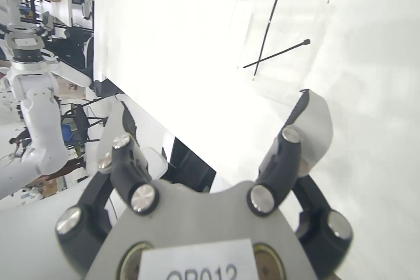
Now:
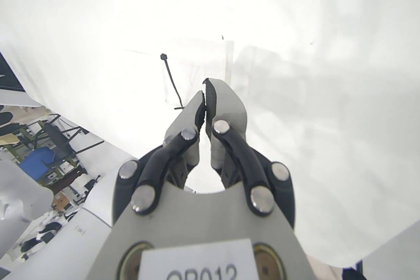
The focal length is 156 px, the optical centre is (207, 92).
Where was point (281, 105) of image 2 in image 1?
[379, 66]
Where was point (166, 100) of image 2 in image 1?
[239, 66]
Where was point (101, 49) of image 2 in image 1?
[192, 18]
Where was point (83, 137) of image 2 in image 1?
[100, 128]
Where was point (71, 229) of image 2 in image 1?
[78, 189]
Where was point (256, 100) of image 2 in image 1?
[348, 62]
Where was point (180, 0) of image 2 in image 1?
out of view
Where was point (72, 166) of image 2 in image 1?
[76, 156]
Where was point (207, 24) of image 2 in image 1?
out of view
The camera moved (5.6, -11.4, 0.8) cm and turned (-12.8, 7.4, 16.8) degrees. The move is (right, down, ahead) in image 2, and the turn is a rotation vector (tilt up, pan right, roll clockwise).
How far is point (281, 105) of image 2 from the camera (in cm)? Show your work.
Same point in image 1: (379, 66)
Lens distortion: small
Corrected for the turn = (379, 66) rotated by (12.8, -7.4, -16.8) degrees = (335, -12)
Parallax in y = -12 - 105 = -117 px
Pixels from centre = -12 - 92 = -104 px
Depth = (focal length × move down - pixels from centre × move ahead) / parallax = (156 × (-11.4) - (-104) × 0.8) / (-117) = (-1778.4 - (-83.2)) / (-117) = -1695.2 / (-117) = 14.5 cm
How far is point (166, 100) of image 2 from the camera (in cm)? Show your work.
Same point in image 1: (239, 66)
Lens distortion: small
Corrected for the turn = (239, 66) rotated by (12.8, -7.4, -16.8) degrees = (206, 23)
Parallax in y = 23 - 100 = -77 px
Pixels from centre = 23 - 92 = -69 px
Depth = (focal length × move down - pixels from centre × move ahead) / parallax = (156 × (-11.4) - (-69) × 0.8) / (-77) = (-1778.4 - (-55.2)) / (-77) = -1723.2 / (-77) = 22.4 cm
